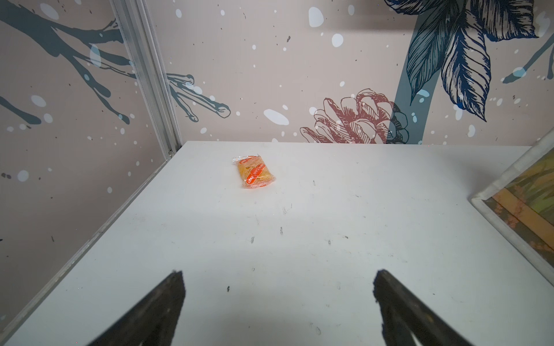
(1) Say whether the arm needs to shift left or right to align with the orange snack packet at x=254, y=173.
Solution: left
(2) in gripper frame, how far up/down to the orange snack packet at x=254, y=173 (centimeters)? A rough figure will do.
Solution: down: 7
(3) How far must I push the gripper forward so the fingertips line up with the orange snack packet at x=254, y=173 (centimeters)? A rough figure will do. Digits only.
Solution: 23
